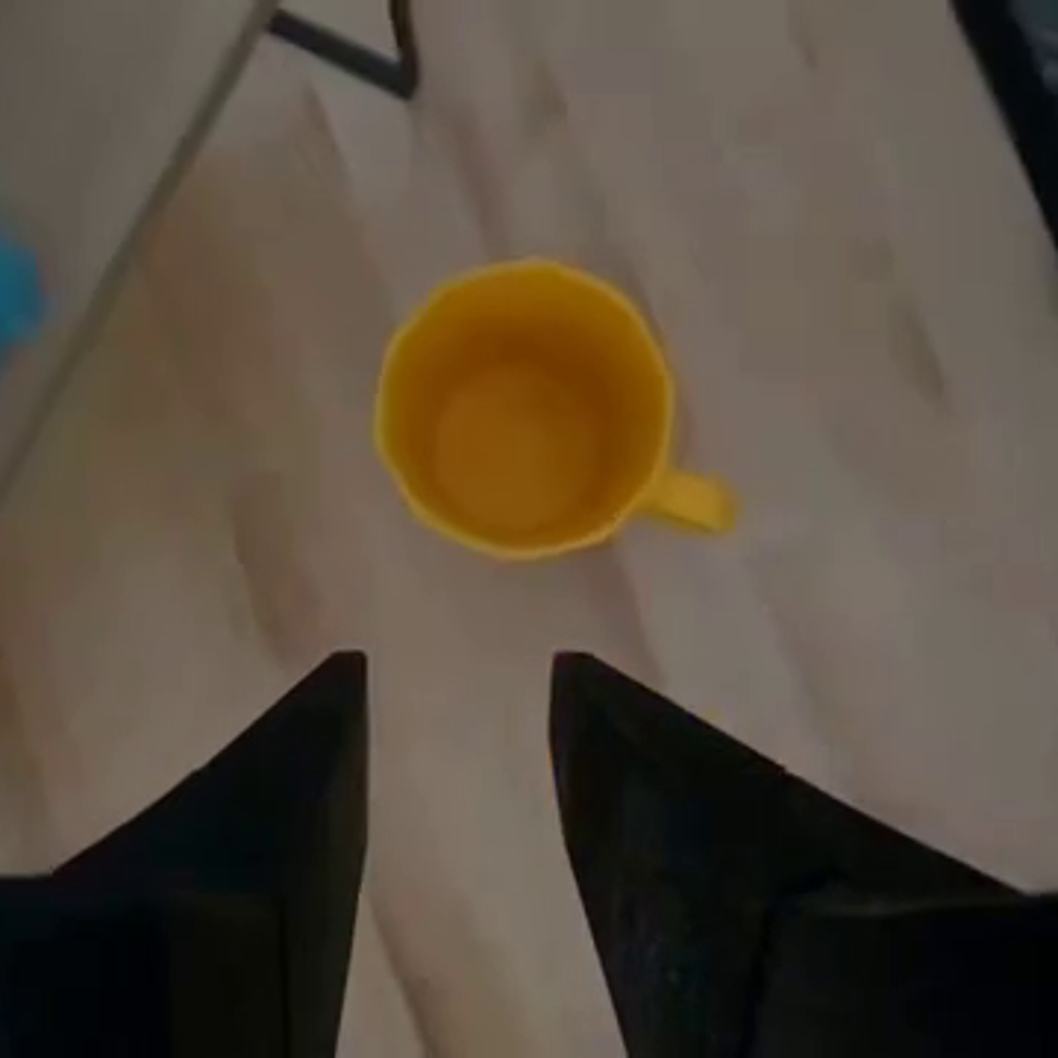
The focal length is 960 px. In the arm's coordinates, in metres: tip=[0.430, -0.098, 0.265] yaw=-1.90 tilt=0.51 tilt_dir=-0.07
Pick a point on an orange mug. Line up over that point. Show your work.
Orange mug: pixel (527, 412)
Spot straight below the gripper: (516, 680)
Error right in the image: about 0.007 m
Error up in the image: about 0.103 m
Image right, in the arm's axes = (cos(yaw), sin(yaw)) = (cos(-1.90), sin(-1.90)) = (-0.323, -0.946)
Image up, in the arm's axes = (-sin(yaw), cos(yaw)) = (0.946, -0.323)
Move = error right * image right + error up * image up = 0.007 * (-0.323, -0.946) + 0.103 * (0.946, -0.323) = (0.095, -0.040) m
Goal = tip + move = (0.430, -0.098) + (0.095, -0.040) = (0.525, -0.138) m
Distance to move = sqrt(0.095^2 + (-0.040)^2) = 0.103 m
Lined up to begin with (within 0.02 m)? 0.103 >= 0.02, so no
